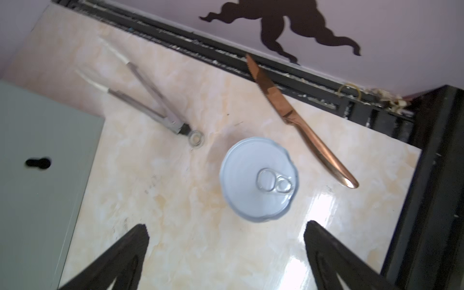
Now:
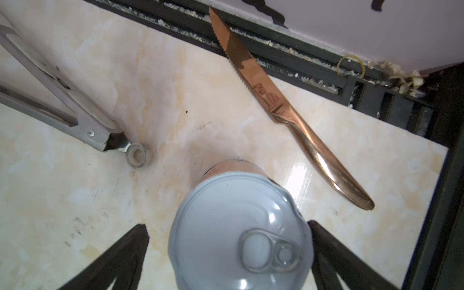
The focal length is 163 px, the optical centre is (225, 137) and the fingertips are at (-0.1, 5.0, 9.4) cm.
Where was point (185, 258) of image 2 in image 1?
[228, 185]
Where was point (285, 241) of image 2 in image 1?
[284, 177]
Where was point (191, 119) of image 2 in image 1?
[231, 119]
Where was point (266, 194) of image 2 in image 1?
[274, 151]
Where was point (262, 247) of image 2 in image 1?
[270, 179]
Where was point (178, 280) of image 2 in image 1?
[225, 197]
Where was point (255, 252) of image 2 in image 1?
[266, 182]
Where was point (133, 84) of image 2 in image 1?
[197, 97]
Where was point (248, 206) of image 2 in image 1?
[263, 157]
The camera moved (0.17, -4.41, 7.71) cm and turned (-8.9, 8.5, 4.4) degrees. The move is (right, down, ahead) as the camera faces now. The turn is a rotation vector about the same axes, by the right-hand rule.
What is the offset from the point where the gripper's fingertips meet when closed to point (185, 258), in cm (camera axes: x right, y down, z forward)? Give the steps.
Same point in image 1: (228, 185)
Lens distortion: small
Corrected for the turn = (228, 185) rotated by (8.9, -8.5, -4.4) degrees = (207, 159)
Disparity in y = 159 − 258 = -99 px
Pixels from centre = 159 − 137 = 22 px
Depth = (focal length × move down − pixels from centre × move ahead) ÷ disparity = (163 × (-4.41) − 22 × 7.71) ÷ (-99) = (-718.83 − 169.62) ÷ (-99) = -888.45 ÷ (-99) = 9.0 cm
Right of the camera ≈ -2.2 cm
Down from the camera ≈ 6.3 cm
From the fingertips = (right, down, depth) − fingertips = (-2.2, 6.3, 9.0) − (-0.1, 5.0, 9.4) = (-2.1, 1.3, -0.4) cm
Is that point where the fingertips would close? maybe
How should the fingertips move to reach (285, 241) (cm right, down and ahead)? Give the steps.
Same point in image 1: (284, 177)
Lens distortion: small
Corrected for the turn = (284, 177) rotated by (8.9, -8.5, -4.4) degrees = (259, 146)
Disparity in y = 146 − 241 = -95 px
Pixels from centre = 146 − 137 = 9 px
Depth = (focal length × move down − pixels from centre × move ahead) ÷ disparity = (163 × (-4.41) − 9 × 7.71) ÷ (-95) = (-718.83 − 69.39) ÷ (-95) = -788.22 ÷ (-95) = 8.3 cm
Right of the camera ≈ 3.1 cm
Down from the camera ≈ 5.0 cm
From the fingertips = (right, down, depth) − fingertips = (3.1, 5.0, 8.3) − (-0.1, 5.0, 9.4) = (3.2, 0.0, -1.1) cm
Is that point where the fingertips would close? maybe
